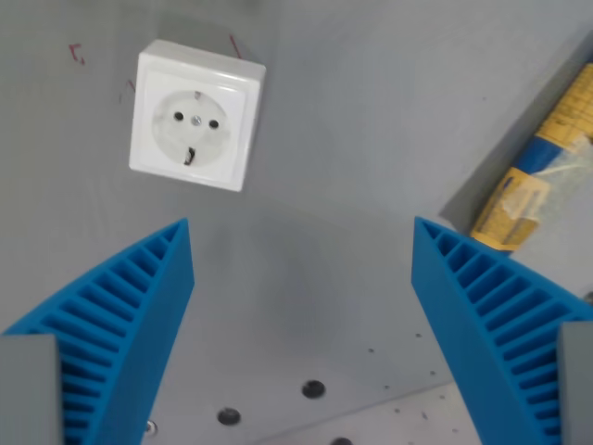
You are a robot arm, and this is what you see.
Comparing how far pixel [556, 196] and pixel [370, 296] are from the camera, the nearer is pixel [556, 196].
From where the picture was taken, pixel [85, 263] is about 37.7 cm away.
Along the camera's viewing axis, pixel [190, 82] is 27.7 cm out.
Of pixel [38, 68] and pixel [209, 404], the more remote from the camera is pixel [209, 404].
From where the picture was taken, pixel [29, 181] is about 35.1 cm away.
